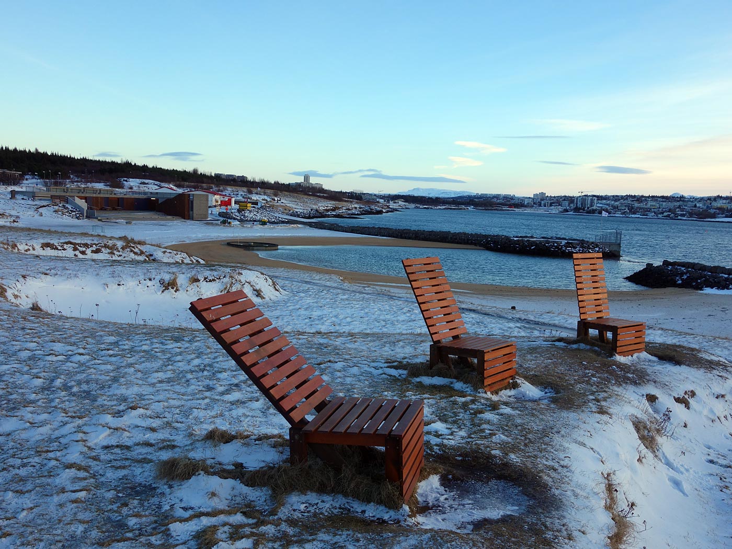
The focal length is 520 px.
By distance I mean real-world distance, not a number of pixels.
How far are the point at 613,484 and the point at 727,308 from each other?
17629mm

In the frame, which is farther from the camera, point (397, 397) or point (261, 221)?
point (261, 221)

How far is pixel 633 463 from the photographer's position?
4.94m

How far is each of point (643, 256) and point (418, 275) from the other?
1980 inches

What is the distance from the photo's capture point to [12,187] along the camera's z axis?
5684cm

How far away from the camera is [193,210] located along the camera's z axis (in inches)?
2103

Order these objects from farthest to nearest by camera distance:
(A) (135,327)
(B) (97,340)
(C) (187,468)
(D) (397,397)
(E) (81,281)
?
(E) (81,281)
(A) (135,327)
(B) (97,340)
(D) (397,397)
(C) (187,468)

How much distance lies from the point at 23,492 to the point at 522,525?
10.8ft

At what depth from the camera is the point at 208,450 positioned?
4168mm

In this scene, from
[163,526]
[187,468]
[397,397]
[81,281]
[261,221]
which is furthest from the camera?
[261,221]

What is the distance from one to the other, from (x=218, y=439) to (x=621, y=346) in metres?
6.67

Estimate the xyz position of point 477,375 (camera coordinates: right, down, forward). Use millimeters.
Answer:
(1346, 1219, 6297)

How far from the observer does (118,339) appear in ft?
24.7

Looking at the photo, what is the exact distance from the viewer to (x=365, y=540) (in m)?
3.09

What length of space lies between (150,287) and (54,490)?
9234 mm

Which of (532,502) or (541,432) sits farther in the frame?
(541,432)

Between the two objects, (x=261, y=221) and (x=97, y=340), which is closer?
(x=97, y=340)

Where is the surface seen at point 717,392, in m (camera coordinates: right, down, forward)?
(5.05, 1.69, 7.47)

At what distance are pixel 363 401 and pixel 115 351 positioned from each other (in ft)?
13.6

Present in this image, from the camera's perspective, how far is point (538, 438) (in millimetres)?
4816

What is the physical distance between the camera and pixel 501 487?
3904 mm

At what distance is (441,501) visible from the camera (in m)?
3.64

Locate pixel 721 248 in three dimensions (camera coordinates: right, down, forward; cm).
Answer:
(4388, -326, 6419)
